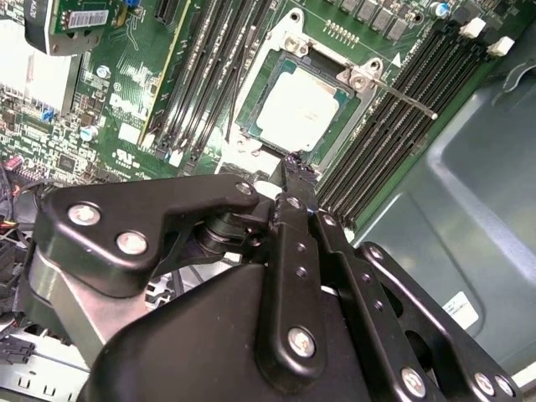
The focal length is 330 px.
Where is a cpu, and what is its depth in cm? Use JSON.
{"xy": [301, 110], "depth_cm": 20.8}
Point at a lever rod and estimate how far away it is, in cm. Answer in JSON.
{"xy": [402, 94], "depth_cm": 20.4}
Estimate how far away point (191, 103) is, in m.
0.21
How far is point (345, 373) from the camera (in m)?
0.07
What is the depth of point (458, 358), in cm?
8.6
